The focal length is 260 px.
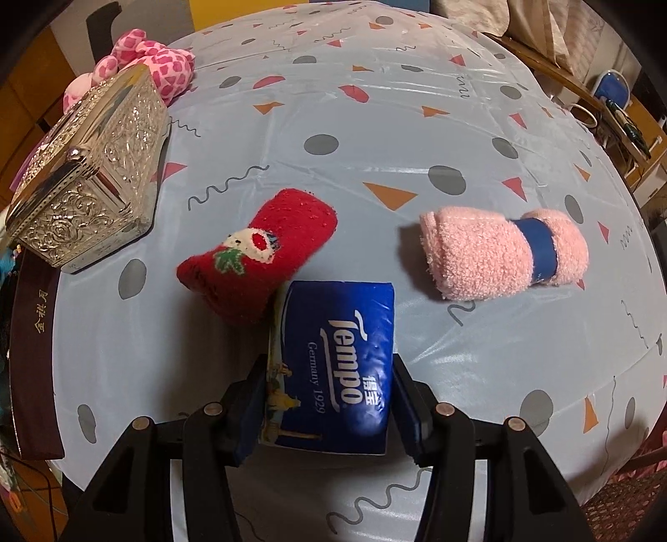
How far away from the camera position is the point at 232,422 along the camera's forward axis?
0.07m

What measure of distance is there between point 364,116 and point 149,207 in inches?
7.68

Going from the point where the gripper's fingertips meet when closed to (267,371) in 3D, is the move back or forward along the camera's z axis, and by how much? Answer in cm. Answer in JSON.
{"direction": "back", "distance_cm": 3.0}

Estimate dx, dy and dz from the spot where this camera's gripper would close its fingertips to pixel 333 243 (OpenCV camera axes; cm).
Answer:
(0.2, -6.4, 1.8)

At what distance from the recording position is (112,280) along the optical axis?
0.15 metres

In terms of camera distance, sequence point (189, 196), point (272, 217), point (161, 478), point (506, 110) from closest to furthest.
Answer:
1. point (161, 478)
2. point (272, 217)
3. point (189, 196)
4. point (506, 110)

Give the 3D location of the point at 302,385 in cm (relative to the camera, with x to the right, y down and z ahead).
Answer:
(-1.0, 3.6, 9.3)

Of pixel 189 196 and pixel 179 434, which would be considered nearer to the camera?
pixel 179 434

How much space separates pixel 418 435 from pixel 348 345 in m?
0.04

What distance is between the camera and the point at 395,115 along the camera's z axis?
189mm

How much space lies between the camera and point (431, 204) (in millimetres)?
155

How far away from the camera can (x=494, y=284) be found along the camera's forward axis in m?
0.10

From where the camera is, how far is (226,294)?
10.4cm

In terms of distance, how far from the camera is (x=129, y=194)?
12.5 centimetres

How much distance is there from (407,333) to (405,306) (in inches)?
0.58

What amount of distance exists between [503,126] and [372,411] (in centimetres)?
29.8

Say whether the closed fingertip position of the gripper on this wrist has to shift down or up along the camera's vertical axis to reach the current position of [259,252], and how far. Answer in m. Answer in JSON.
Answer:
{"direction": "up", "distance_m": 0.053}

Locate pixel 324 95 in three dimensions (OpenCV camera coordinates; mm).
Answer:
(-3, -196, 202)

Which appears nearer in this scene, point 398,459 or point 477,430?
point 477,430

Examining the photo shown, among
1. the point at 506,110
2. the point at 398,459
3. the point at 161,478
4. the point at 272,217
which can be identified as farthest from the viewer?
the point at 506,110

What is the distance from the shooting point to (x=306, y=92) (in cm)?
20.5

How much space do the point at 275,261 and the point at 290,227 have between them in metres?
0.02

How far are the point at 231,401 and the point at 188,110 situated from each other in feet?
1.02

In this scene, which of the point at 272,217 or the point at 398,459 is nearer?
the point at 398,459

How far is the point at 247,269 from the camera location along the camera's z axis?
104mm

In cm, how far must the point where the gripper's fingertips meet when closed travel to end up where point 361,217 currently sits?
8.8

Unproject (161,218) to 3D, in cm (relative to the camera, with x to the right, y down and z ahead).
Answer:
(-12.8, -5.6, 16.2)
